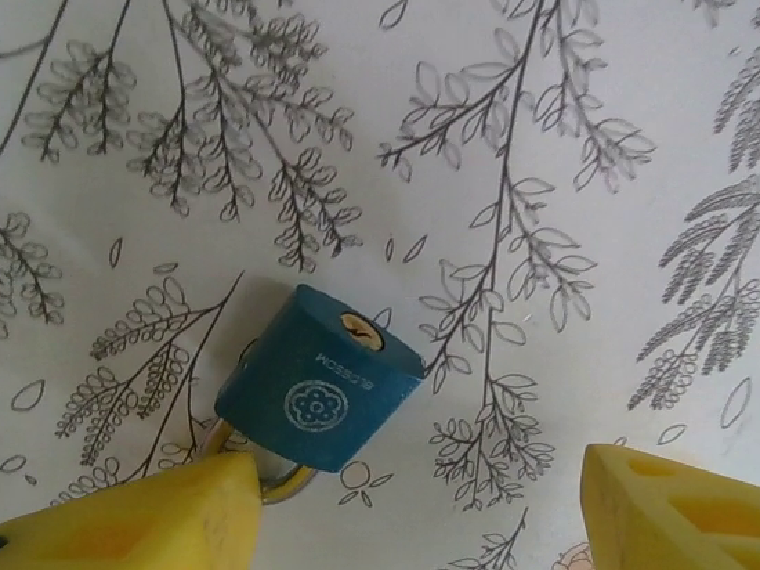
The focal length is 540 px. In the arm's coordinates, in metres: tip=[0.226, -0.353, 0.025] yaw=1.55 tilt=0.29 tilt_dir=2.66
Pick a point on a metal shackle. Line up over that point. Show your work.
Metal shackle: at (286, 477)
Where the gripper would land: (410, 450)
Gap right in the picture ≈ -0.024 m
Gap up in the picture ≈ -0.003 m
Picture right, in the arm's axes = (cos(yaw), sin(yaw)) = (cos(1.55), sin(1.55)) = (0.021, 1.000)
Picture up, in the arm's axes = (-sin(yaw), cos(yaw)) = (-1.000, 0.021)
Move = gap right × picture right + gap up × picture up = -0.024 × (0.021, 1.000) + (-0.003) × (-1.000, 0.021) = (0.002, -0.024) m
Goal = tip + move = (0.226, -0.353) + (0.002, -0.024) = (0.228, -0.377) m
Length of the move = √(0.002² + (-0.024)²) = 0.024 m
Already lined up (within 0.02 m)? 0.024 ≥ 0.02, so no
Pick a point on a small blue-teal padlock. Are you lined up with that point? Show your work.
Small blue-teal padlock: at (322, 394)
Where the gripper would land: (410, 450)
Gap right in the picture ≈ -0.015 m
Gap up in the picture ≈ 0.018 m
Picture right, in the arm's axes = (cos(yaw), sin(yaw)) = (cos(1.55), sin(1.55)) = (0.021, 1.000)
Picture up, in the arm's axes = (-sin(yaw), cos(yaw)) = (-1.000, 0.021)
Move = gap right × picture right + gap up × picture up = -0.015 × (0.021, 1.000) + 0.018 × (-1.000, 0.021) = (-0.018, -0.015) m
Goal = tip + move = (0.226, -0.353) + (-0.018, -0.015) = (0.208, -0.368) m
Length of the move = √((-0.018)² + (-0.015)²) = 0.023 m
Lined up (within 0.02 m)? 0.023 ≥ 0.02, so no
